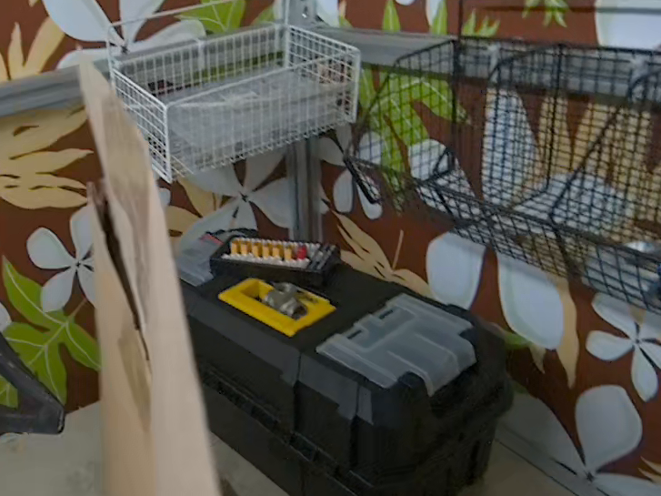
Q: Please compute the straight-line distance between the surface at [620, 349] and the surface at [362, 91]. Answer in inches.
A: 15.8 inches.
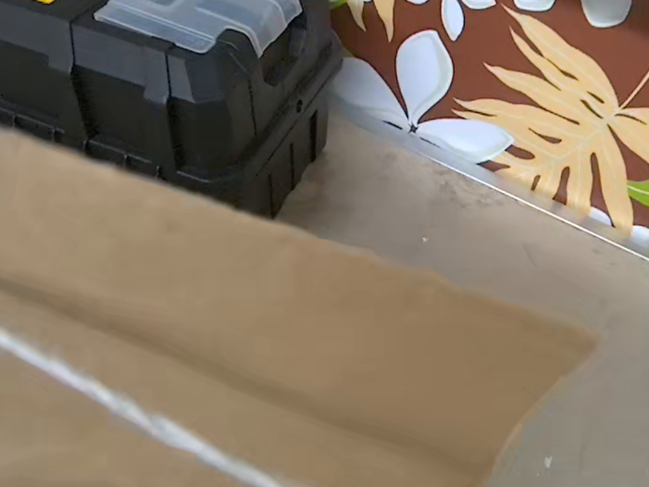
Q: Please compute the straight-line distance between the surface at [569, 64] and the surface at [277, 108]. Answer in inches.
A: 10.4 inches.
